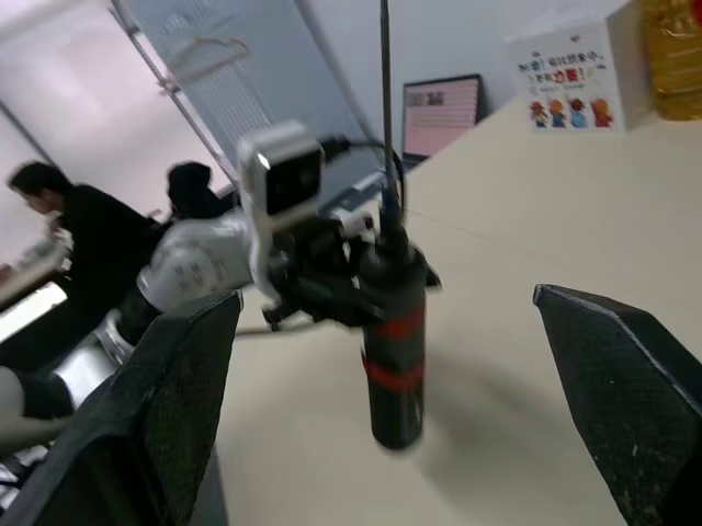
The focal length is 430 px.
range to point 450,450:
12.5 inches
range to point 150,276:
13.6 inches
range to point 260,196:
10.1 inches
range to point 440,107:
41.1 inches
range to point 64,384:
15.4 inches
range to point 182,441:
2.7 inches
